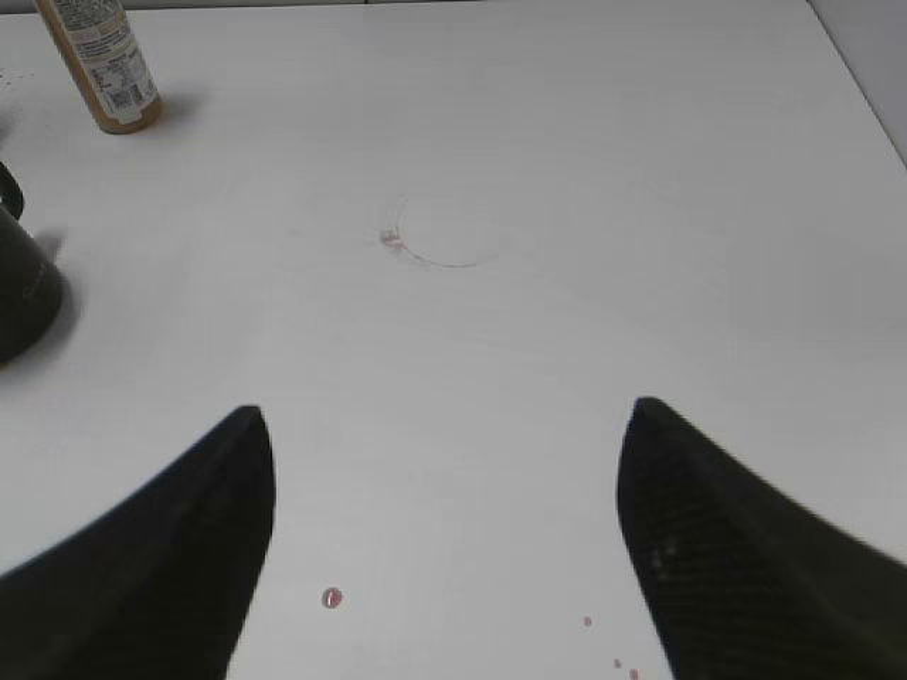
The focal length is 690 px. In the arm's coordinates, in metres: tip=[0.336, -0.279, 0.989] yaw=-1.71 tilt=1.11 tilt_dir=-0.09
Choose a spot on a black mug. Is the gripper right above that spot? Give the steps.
Black mug: pixel (24, 292)
Going straight down, the gripper lands: below the image
Gap right in the image: about -0.243 m
Gap up in the image: about 0.198 m
Image right, in the arm's axes = (cos(yaw), sin(yaw)) = (cos(-1.71), sin(-1.71)) = (-0.139, -0.990)
Image up, in the arm's axes = (-sin(yaw), cos(yaw)) = (0.990, -0.139)
Move = gap right * image right + gap up * image up = -0.243 * (-0.139, -0.990) + 0.198 * (0.990, -0.139) = (0.230, 0.213) m
New position = tip + move = (0.336, -0.279) + (0.230, 0.213) = (0.566, -0.066) m
Length of the move = sqrt(0.230^2 + 0.213^2) = 0.313 m
Lined up (within 0.02 m)? 0.313 >= 0.02, so no
